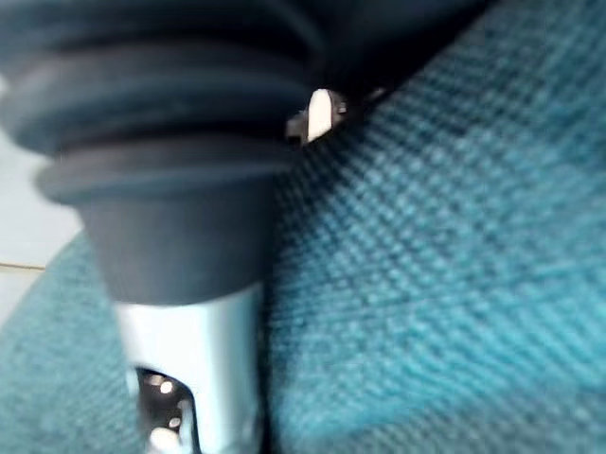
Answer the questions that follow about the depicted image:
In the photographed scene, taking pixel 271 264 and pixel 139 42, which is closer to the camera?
pixel 139 42

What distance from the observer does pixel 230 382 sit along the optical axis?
2.95 inches

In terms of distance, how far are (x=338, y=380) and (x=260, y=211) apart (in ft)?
0.143

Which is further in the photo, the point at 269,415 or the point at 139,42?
the point at 269,415

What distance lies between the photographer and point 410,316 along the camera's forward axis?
0.060 metres

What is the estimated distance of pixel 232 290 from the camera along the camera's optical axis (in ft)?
0.222

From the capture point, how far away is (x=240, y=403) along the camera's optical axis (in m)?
0.075

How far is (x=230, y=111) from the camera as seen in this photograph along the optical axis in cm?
5.5

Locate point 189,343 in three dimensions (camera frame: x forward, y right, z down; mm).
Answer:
(70, -26, 26)

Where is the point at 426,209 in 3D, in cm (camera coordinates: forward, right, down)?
(6.3, 2.9, -0.6)

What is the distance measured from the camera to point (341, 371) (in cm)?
6.6

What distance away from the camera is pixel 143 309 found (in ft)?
0.216

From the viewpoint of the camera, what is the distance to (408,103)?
69mm

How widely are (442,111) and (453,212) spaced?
2.4 cm

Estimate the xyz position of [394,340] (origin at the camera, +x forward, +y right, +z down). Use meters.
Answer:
(0.063, 0.022, 0.023)

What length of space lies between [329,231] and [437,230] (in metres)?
0.023

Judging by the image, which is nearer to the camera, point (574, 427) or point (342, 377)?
point (574, 427)

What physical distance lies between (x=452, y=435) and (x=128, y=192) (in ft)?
0.266

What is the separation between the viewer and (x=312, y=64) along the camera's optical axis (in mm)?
64

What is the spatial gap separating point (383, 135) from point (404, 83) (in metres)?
0.014

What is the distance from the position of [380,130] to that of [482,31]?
1.17 inches
